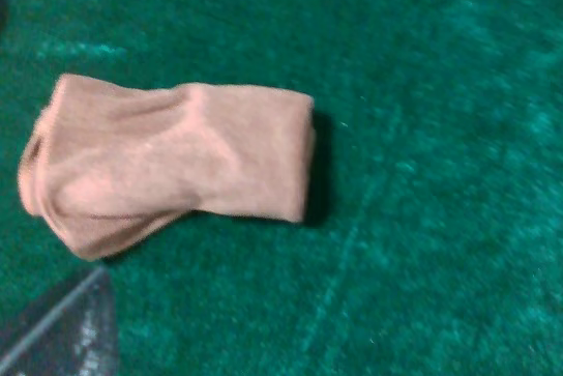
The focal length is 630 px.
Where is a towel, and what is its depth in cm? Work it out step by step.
Location: (171, 162)
Edges: (20, 163), (307, 181)
Apparent span = sqrt((307 - 20)**2 + (181 - 163)**2) = 288 px
True span ~ 17.5 cm
Depth = focal length * true span / apparent span = 630 * 17.5 / 288 = 38.3 cm
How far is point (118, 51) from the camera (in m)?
0.41
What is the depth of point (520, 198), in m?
0.42
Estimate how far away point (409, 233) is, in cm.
41.5
